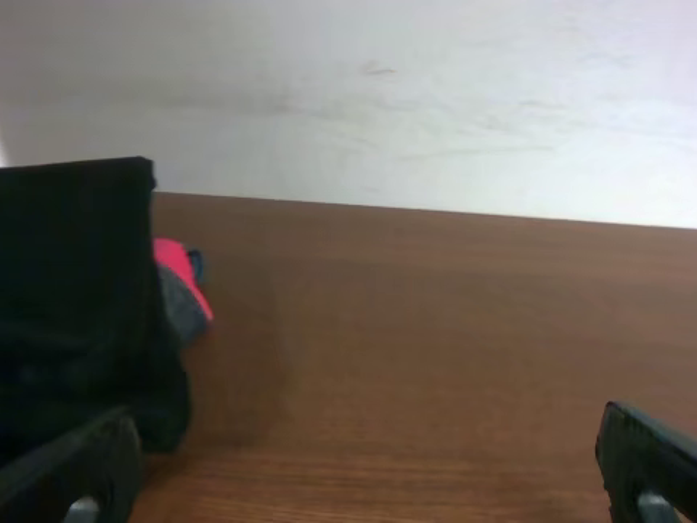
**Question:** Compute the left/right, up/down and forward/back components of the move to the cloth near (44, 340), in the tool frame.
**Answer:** Left: 15.4 centimeters / down: 5.7 centimeters / forward: 11.0 centimeters

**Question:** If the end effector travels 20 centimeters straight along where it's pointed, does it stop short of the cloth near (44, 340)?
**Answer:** No

